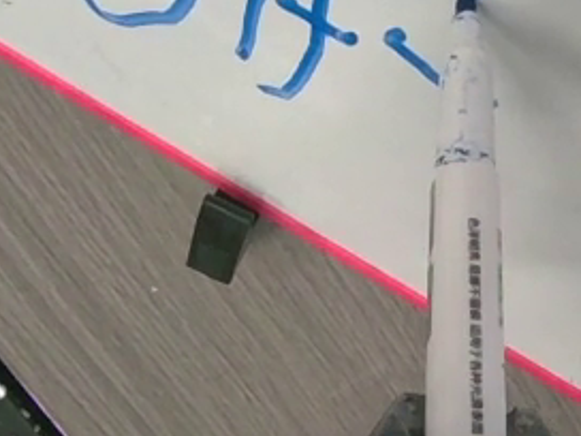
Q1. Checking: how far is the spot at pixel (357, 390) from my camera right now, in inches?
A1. 11.6 in

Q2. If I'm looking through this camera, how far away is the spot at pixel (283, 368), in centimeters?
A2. 29.7 cm

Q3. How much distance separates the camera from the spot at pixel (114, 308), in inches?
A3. 11.9 in

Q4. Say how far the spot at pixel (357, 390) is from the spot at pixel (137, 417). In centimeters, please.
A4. 7.3 cm

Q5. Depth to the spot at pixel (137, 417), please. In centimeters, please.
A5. 31.3 cm

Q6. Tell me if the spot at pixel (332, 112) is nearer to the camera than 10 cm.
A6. no

